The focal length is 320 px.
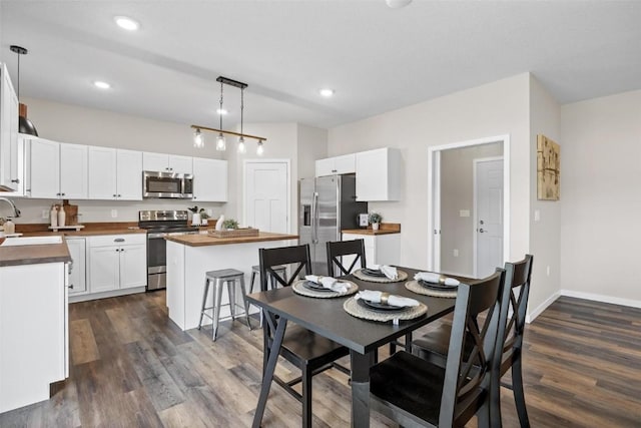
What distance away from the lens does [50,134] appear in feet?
13.9

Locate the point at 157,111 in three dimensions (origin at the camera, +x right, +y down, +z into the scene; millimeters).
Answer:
(-2378, -1493, 4641)

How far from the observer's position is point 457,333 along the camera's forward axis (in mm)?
1061

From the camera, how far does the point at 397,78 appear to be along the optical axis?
349 cm

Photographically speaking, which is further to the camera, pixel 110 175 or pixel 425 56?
pixel 110 175

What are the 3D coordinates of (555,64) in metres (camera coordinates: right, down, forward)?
(2.30, -1.46, 3.11)

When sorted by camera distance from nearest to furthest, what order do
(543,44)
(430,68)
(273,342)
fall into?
(273,342) → (543,44) → (430,68)

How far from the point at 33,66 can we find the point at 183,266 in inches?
98.4

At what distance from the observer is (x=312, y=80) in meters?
3.55

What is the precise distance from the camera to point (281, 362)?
2465mm

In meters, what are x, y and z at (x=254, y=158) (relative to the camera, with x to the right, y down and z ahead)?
(-1.09, -0.92, 5.29)

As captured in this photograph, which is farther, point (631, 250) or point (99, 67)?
point (631, 250)

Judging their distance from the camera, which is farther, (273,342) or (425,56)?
(425,56)

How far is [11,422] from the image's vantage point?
1.79 m

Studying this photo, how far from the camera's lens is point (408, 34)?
8.48 ft

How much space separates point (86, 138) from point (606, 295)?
726 centimetres

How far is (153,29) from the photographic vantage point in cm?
251

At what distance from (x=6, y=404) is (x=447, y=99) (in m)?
4.80

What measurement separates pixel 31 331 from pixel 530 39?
4.21 metres

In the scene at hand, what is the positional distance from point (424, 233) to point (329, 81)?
227cm

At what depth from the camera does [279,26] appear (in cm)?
248

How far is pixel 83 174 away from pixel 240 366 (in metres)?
3.54

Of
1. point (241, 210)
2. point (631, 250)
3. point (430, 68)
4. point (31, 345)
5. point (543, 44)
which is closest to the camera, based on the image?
point (31, 345)
